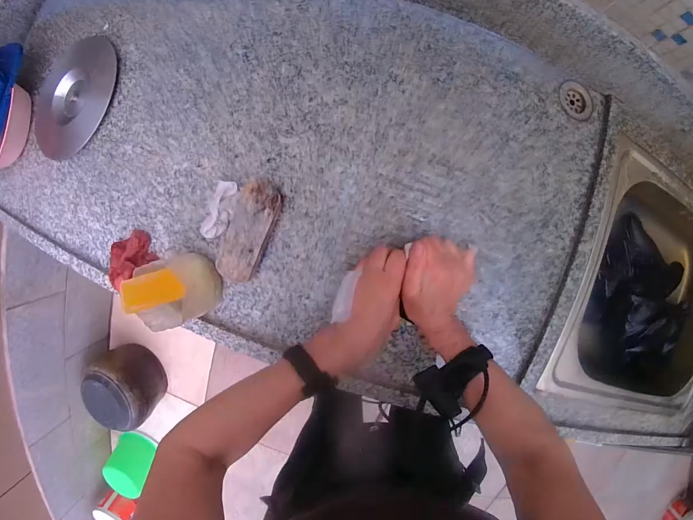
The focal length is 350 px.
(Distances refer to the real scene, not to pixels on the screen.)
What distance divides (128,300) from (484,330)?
490 millimetres

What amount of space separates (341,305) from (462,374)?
167 mm

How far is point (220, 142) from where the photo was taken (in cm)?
46.4

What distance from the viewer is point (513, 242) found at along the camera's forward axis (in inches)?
18.19

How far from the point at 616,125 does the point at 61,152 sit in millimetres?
1018

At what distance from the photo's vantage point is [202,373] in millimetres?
1443

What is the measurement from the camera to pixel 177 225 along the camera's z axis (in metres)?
0.48

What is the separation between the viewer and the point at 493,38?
0.42m

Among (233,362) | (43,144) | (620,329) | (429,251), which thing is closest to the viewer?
(429,251)

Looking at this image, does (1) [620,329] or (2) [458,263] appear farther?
(1) [620,329]

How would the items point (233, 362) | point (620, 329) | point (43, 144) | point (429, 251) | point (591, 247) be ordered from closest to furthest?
point (429, 251) → point (591, 247) → point (43, 144) → point (620, 329) → point (233, 362)

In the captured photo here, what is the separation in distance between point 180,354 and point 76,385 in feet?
2.10

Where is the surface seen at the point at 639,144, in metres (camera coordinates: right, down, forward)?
(0.530, -0.207, 0.431)

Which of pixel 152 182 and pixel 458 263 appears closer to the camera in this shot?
pixel 458 263

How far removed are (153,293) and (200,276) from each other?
68 millimetres

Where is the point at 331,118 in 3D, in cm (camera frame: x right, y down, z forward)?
(-2.1, -19.5, 45.1)

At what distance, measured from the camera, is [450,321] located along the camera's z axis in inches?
16.20

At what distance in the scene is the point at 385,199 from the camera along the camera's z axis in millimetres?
461

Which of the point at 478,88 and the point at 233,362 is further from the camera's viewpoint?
the point at 233,362

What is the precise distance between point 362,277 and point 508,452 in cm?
26.5

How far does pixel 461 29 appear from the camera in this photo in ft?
1.38

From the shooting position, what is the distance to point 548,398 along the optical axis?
19.43 inches

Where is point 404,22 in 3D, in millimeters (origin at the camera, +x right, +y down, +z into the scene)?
(87, -358, 429)
